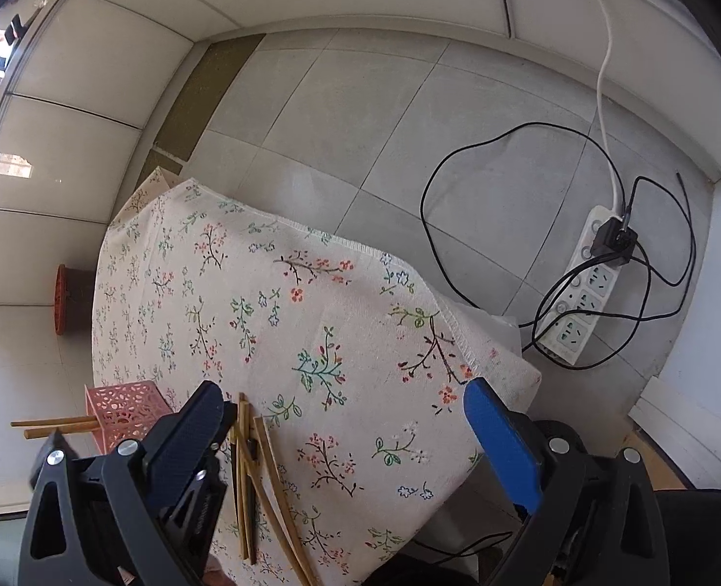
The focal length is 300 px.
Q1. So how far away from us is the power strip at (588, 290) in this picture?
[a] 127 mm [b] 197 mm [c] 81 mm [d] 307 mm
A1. d

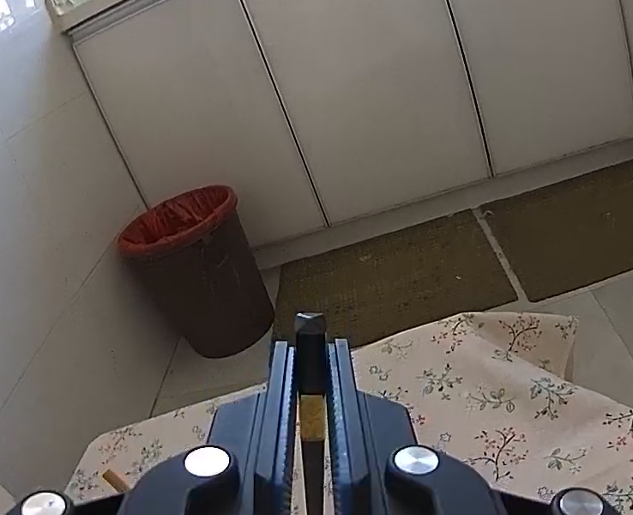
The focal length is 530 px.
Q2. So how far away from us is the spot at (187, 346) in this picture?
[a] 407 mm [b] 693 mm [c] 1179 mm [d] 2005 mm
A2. c

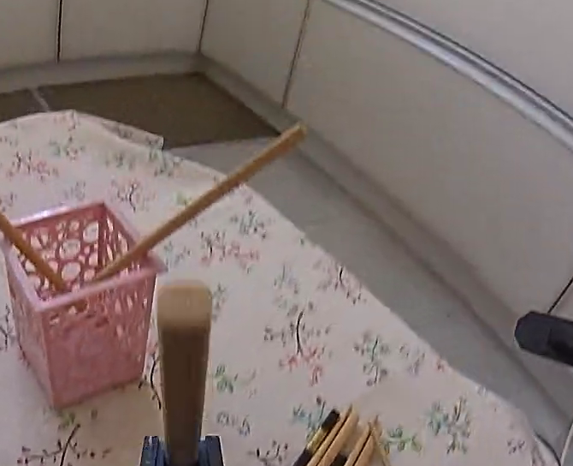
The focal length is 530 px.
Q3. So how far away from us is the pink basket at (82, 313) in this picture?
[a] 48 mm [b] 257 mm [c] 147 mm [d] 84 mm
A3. b

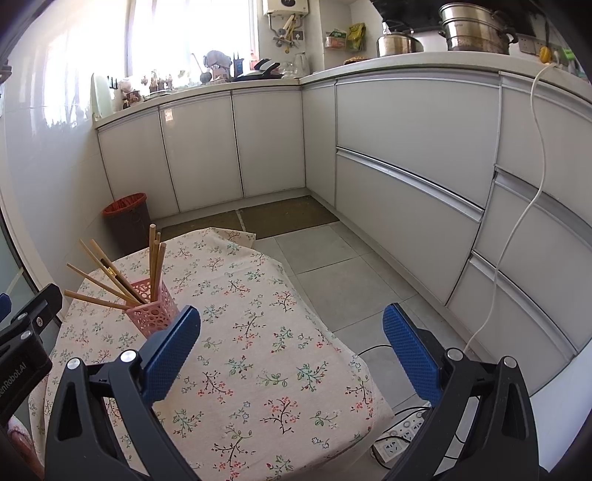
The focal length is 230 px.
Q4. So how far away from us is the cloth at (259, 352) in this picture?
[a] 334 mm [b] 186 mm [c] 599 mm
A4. a

